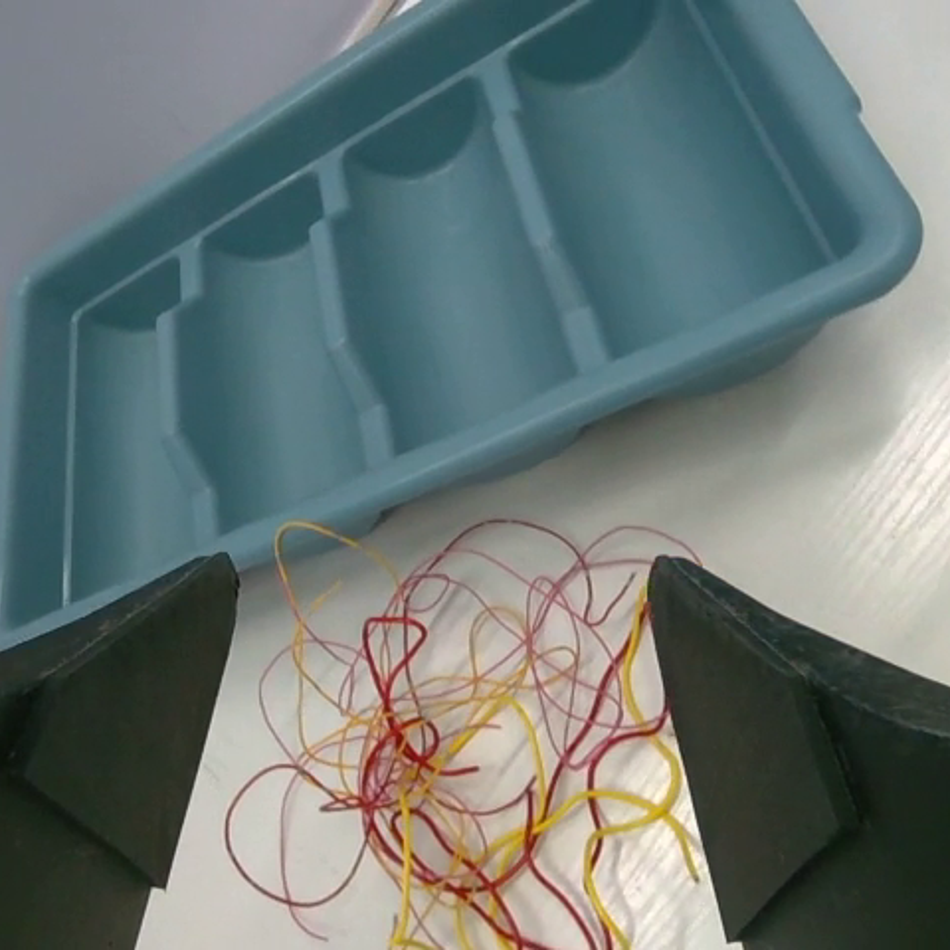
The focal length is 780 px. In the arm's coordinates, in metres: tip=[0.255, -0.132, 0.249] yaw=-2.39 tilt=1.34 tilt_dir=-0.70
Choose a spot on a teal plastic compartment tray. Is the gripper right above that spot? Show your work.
Teal plastic compartment tray: pixel (529, 218)
Going straight down, the gripper lands at: (706, 713)
Gap right in the picture ≈ -0.037 m
Gap up in the picture ≈ 0.228 m
Picture right, in the arm's axes = (cos(yaw), sin(yaw)) = (cos(-2.39), sin(-2.39)) = (-0.731, -0.683)
Picture up, in the arm's axes = (-sin(yaw), cos(yaw)) = (0.683, -0.731)
Move = gap right × picture right + gap up × picture up = -0.037 × (-0.731, -0.683) + 0.228 × (0.683, -0.731) = (0.183, -0.141) m
Target = tip + move = (0.255, -0.132) + (0.183, -0.141) = (0.438, -0.273) m
Length of the move = √(0.183² + (-0.141)²) = 0.231 m
Lined up (within 0.02 m)? 0.231 ≥ 0.02, so no
